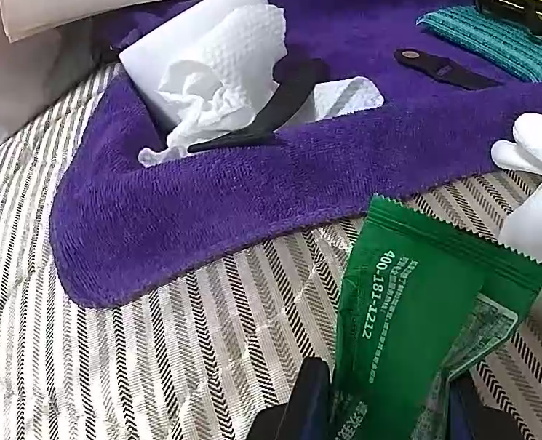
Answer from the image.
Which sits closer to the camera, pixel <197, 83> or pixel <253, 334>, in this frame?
Pixel <253, 334>.
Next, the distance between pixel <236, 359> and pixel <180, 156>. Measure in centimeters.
Approx. 7.4 cm.
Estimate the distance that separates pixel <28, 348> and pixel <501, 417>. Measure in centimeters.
Approx. 16.9 cm.
